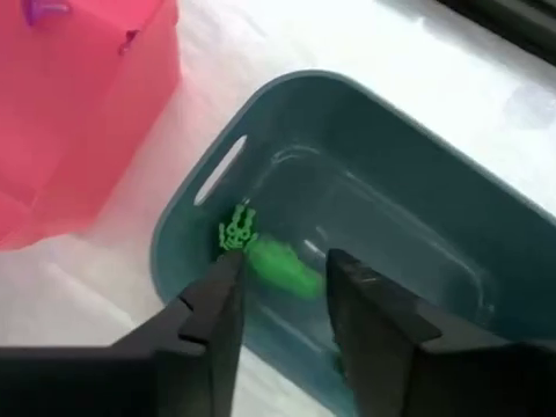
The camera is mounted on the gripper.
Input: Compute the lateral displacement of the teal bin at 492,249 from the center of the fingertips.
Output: Right 8.9 cm.
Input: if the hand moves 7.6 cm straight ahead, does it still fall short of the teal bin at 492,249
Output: No.
